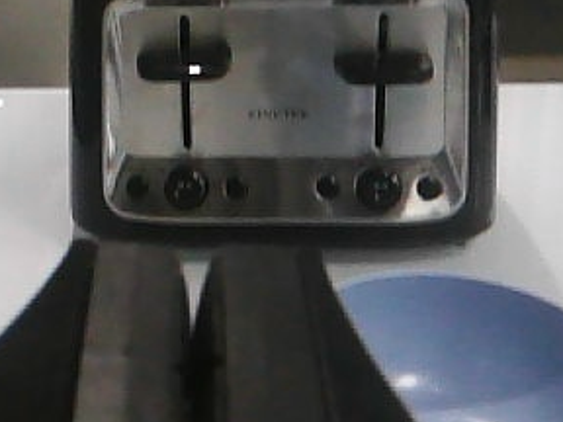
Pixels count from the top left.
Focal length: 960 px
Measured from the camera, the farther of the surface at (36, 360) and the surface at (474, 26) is the surface at (474, 26).
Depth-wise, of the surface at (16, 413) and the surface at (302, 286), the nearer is the surface at (16, 413).
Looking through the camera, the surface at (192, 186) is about 0.57 m away.
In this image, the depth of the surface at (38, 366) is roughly 0.09 m.
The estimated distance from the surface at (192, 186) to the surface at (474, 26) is 0.19 m.
